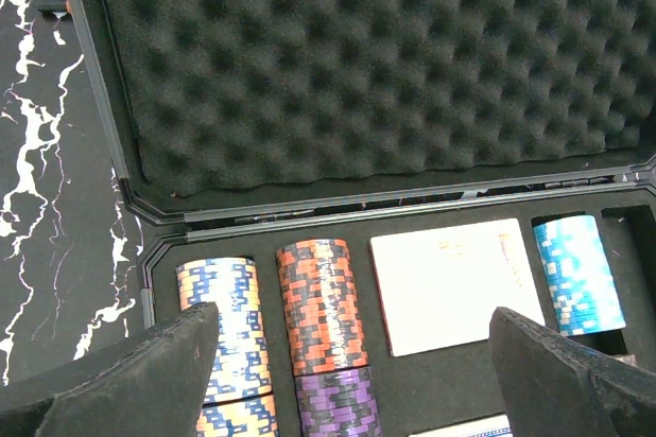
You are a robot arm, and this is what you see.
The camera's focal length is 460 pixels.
The case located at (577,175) is at a depth of 28.9 centimetres.
Measured sideways from the fingers, the position of the case is 14.1 centimetres to the right.
